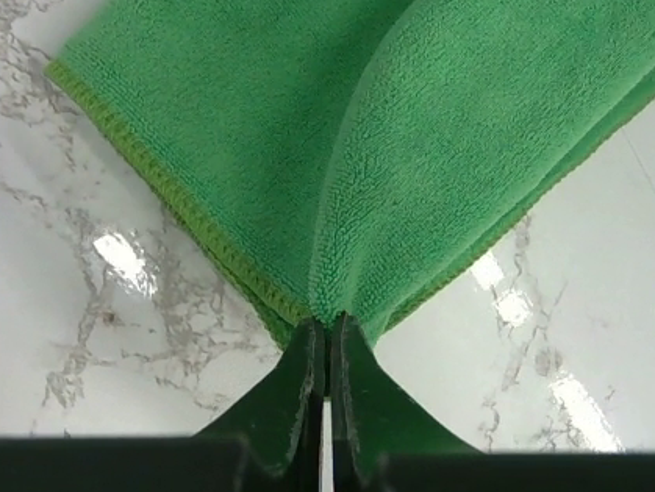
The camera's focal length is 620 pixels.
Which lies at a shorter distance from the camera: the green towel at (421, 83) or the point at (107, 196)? green towel at (421, 83)
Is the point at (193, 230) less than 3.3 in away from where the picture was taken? no
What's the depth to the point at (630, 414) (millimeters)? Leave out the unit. 275
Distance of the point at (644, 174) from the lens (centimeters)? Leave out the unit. 25.2
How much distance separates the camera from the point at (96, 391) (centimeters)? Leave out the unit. 22.2
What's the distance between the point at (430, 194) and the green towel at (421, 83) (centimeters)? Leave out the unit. 3.1
